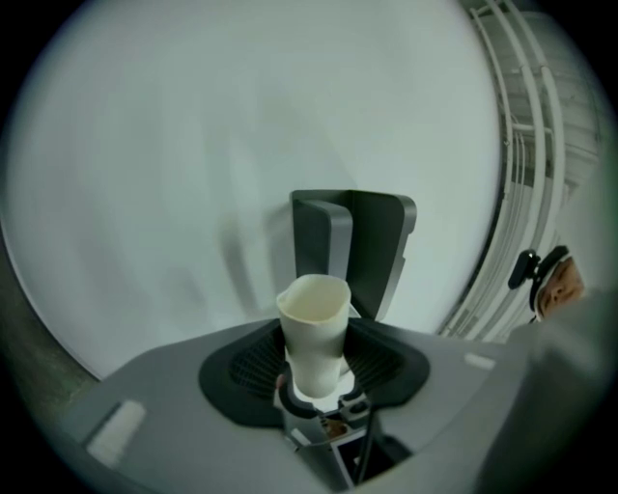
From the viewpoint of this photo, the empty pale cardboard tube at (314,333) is 2.7 in away.
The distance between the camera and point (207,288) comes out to 6.6 in.
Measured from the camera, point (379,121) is 5.7 in away.
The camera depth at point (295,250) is 7.1 in.
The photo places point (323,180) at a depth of 6.4 in.
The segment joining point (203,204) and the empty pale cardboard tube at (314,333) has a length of 6.4 in.
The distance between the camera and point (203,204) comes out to 5.3 in.
